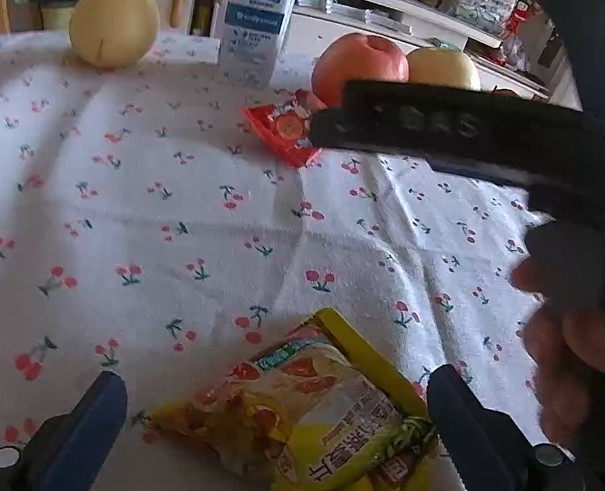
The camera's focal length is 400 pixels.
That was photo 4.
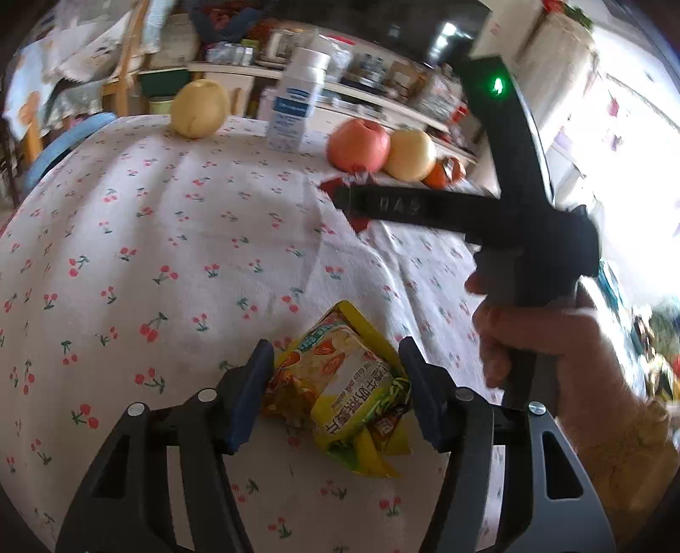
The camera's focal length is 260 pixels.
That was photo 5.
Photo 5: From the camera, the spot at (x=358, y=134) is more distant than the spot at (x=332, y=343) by 0.15 metres.
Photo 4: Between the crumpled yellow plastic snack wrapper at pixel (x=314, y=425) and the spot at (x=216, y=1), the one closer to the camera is the crumpled yellow plastic snack wrapper at pixel (x=314, y=425).
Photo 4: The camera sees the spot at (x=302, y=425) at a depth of 0.10 metres.
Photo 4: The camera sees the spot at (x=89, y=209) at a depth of 0.17 metres.
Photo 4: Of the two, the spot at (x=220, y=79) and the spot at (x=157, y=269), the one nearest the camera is the spot at (x=157, y=269).
